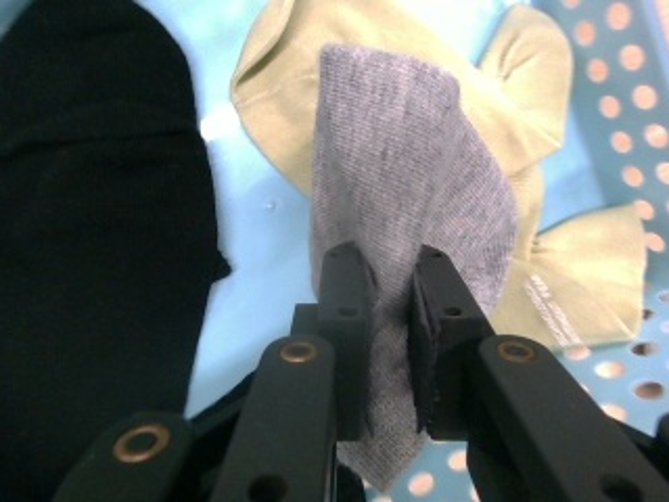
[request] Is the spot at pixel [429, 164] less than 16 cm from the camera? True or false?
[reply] true
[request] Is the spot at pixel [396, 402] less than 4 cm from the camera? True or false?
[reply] false
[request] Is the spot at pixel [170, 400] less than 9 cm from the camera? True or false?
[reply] false
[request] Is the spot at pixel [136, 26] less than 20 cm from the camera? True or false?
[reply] true
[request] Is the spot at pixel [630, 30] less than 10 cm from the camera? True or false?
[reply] false
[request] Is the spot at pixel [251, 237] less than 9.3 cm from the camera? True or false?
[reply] false
